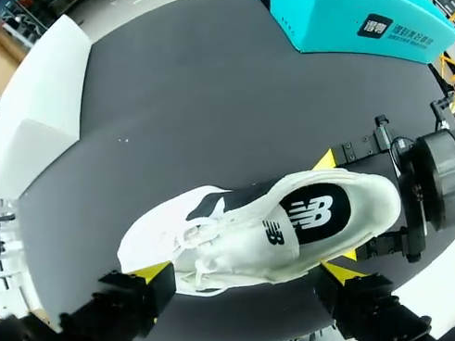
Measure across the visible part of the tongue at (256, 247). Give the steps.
Real size ≈ 7.4 cm
Endpoints: (210, 271), (293, 229)
Size in pixels = √((293 - 210)² + (271 - 229)²) = 93 px
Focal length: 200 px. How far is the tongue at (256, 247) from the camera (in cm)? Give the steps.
Distance = focal length · real size / size in pixels = 200 · 7.4 / 93 = 15.9 cm
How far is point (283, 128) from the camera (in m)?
0.235
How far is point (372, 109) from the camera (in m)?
0.234
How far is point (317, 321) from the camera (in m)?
0.222
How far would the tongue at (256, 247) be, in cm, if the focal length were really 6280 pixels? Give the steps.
Distance = focal length · real size / size in pixels = 6280 · 7.4 / 93 = 499.7 cm
